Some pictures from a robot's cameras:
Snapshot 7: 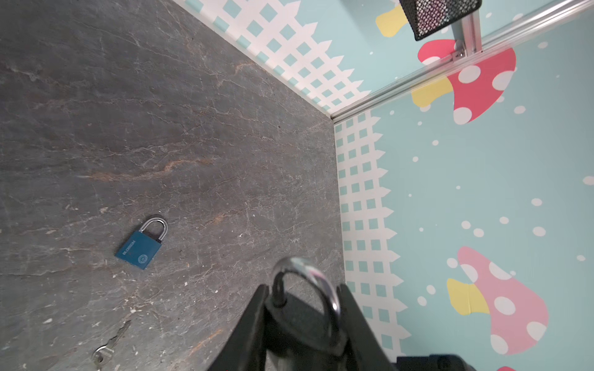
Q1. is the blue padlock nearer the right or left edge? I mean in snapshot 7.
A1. left

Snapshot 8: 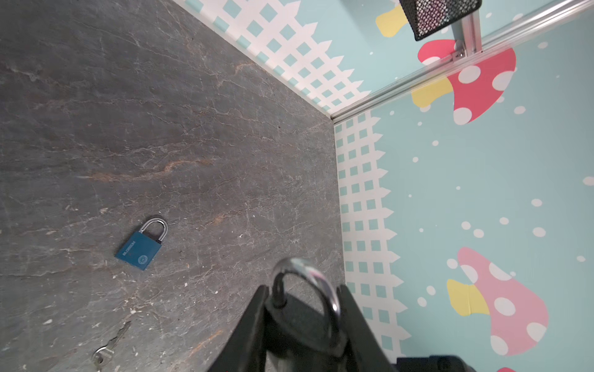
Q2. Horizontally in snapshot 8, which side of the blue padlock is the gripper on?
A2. right

